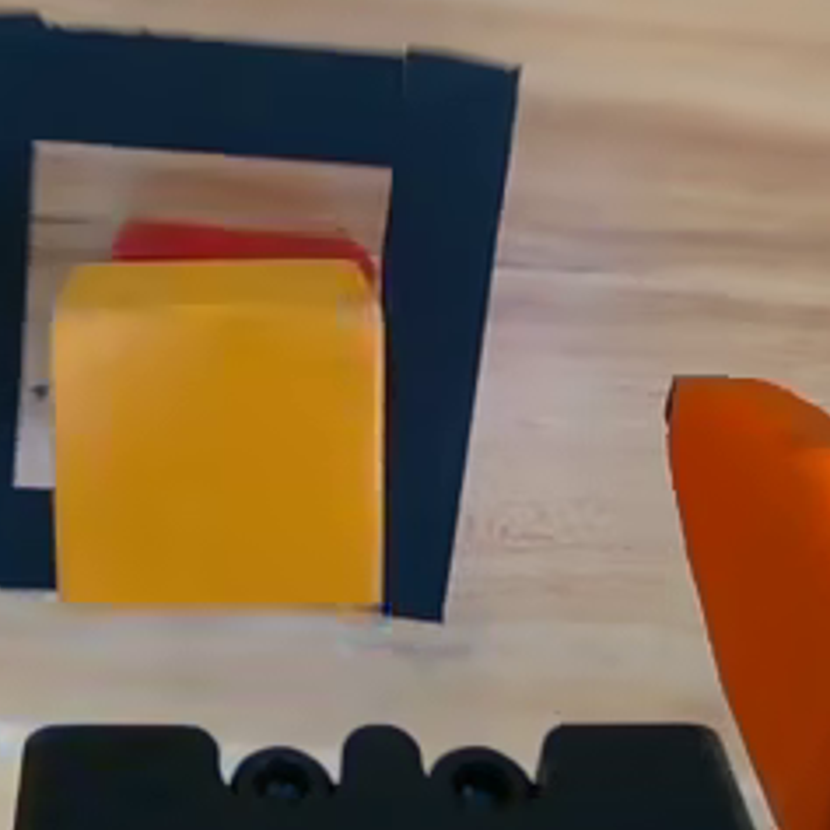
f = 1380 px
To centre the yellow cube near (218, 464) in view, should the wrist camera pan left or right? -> left
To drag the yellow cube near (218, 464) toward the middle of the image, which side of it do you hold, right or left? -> right
